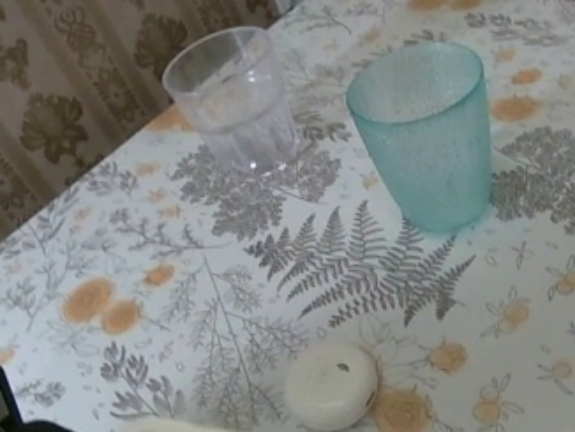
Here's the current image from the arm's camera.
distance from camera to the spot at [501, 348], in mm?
350 millimetres
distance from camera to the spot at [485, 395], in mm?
334 millimetres
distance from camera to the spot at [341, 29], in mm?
666 millimetres
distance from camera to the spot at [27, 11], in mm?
642 millimetres
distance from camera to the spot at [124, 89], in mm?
727 millimetres
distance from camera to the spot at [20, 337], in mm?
498 millimetres
